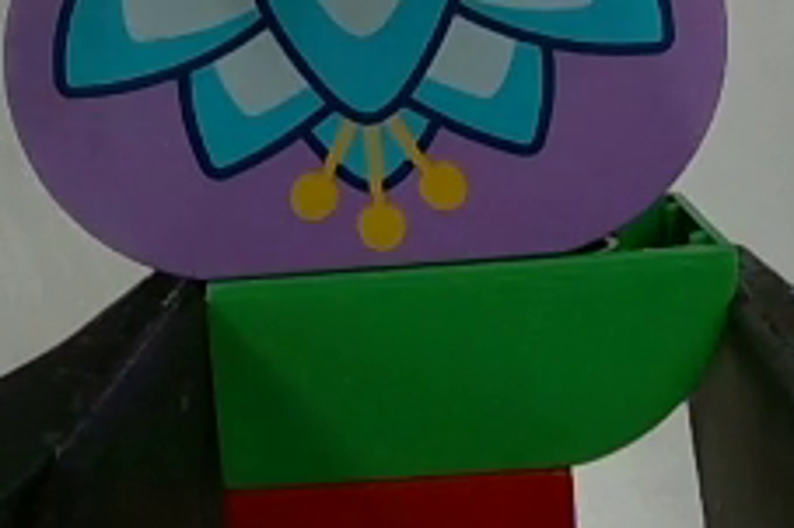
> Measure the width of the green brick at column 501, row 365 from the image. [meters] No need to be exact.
0.02
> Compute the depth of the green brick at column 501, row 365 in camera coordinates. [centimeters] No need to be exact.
12
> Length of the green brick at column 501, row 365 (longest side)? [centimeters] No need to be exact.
5
